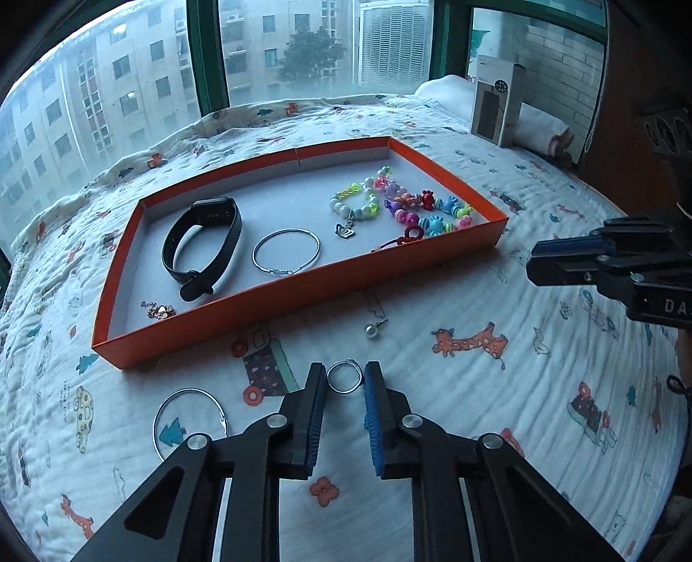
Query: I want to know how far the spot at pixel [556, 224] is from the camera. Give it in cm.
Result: About 22.3 cm
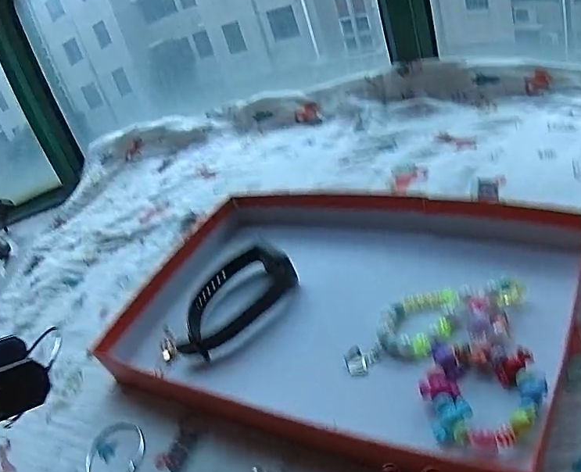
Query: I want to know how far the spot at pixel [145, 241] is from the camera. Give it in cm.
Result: About 50.6 cm
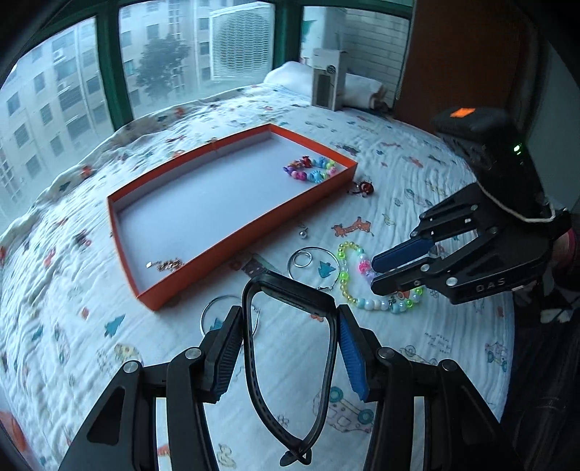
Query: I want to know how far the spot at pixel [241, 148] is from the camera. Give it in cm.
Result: About 34.8 cm
